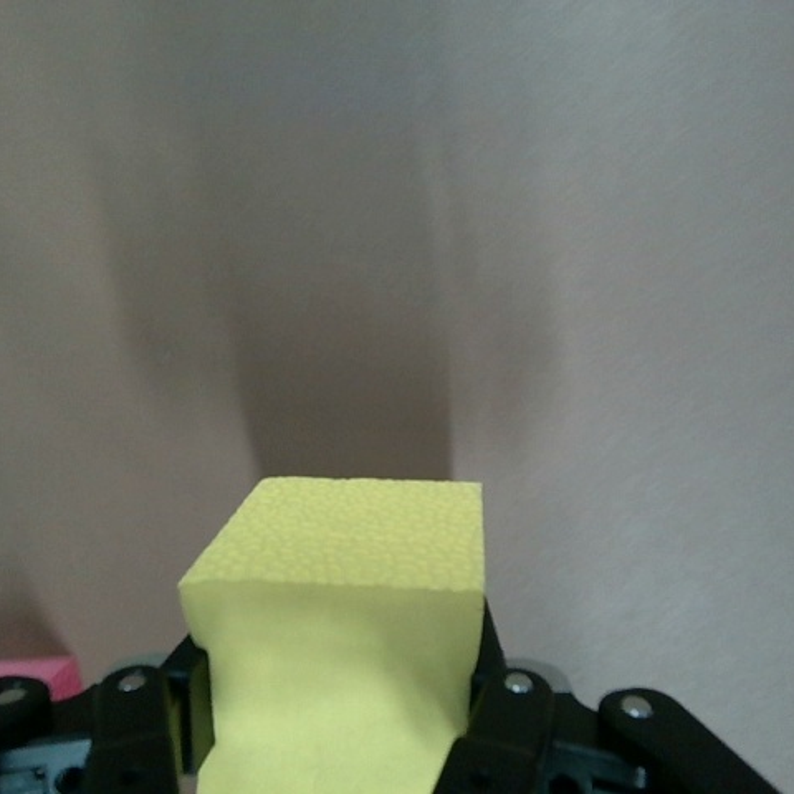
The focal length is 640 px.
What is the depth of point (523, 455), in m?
0.211
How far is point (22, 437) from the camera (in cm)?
24.6
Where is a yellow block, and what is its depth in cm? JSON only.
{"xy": [333, 599], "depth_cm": 11.7}
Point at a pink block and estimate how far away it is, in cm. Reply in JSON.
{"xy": [58, 670], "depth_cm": 25.2}
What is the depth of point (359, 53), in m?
0.200
